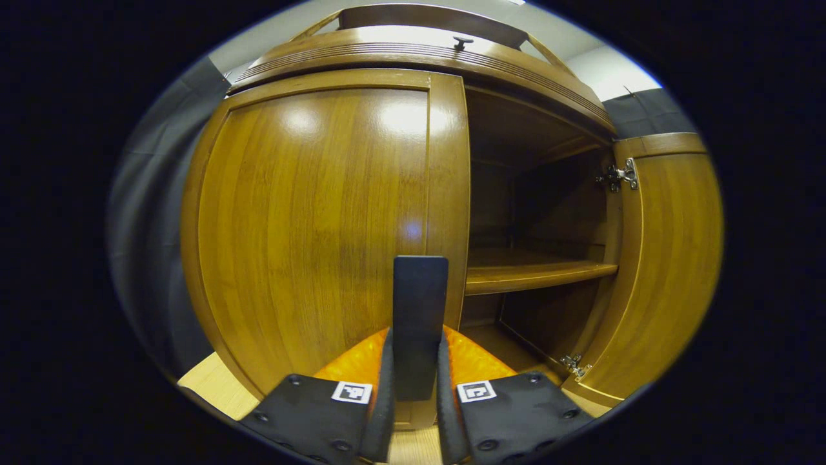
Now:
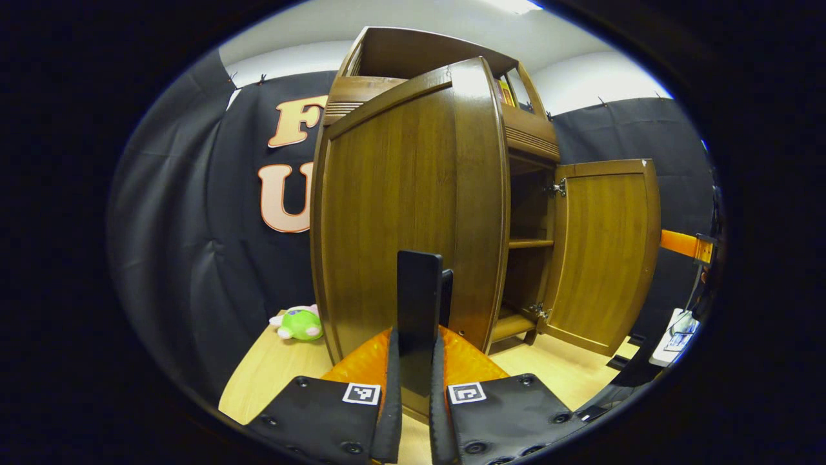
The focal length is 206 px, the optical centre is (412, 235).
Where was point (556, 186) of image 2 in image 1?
[620, 171]
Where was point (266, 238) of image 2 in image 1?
hidden
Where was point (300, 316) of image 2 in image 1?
hidden
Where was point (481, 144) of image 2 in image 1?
moved
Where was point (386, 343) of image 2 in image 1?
on the gripper
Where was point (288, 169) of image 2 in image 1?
hidden
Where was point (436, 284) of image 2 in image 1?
on the gripper
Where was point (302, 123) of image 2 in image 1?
hidden
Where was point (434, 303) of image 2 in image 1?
on the gripper
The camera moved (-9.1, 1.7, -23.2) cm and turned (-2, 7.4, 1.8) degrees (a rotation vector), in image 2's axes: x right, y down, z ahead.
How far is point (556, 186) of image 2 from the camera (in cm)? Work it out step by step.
In image 1: (620, 171)
Lens distortion: too large to triangulate
Estimated depth ~ 44.7 cm
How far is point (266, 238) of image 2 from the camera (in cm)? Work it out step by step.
In image 1: hidden, so can't triangulate
Estimated depth ~ 75.4 cm
